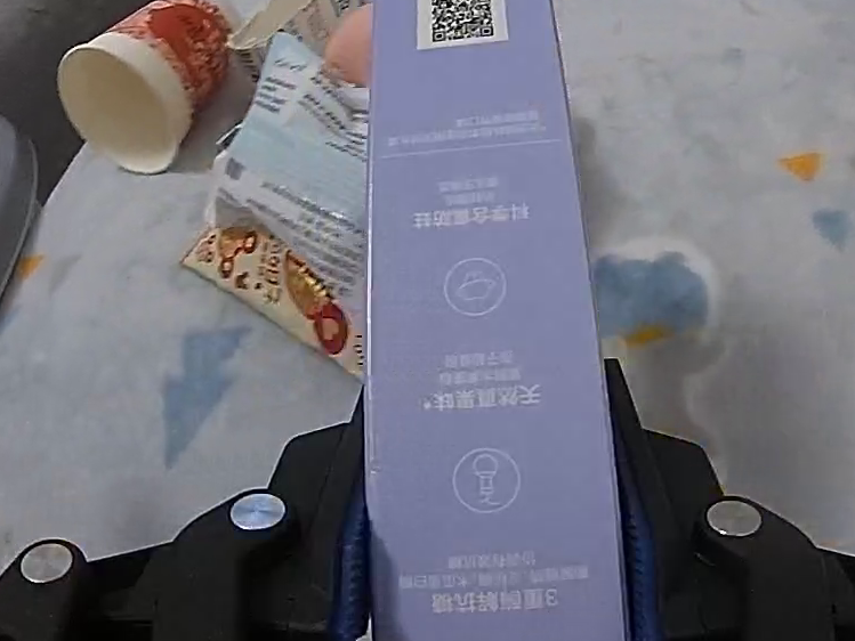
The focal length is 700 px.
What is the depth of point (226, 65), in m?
0.327
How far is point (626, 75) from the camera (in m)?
0.287
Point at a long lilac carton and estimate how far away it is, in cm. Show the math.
Pixel: (490, 357)
Edge pixels: (365, 427), (610, 413)
Span in pixels = sqrt((610 - 365)^2 + (427 - 413)^2) = 245 px
Physical span ≈ 3.2 cm
Distance from the camera = focal length * physical span / span in pixels = 700 * 3.2 / 245 = 9.1 cm
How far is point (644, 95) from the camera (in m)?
0.277
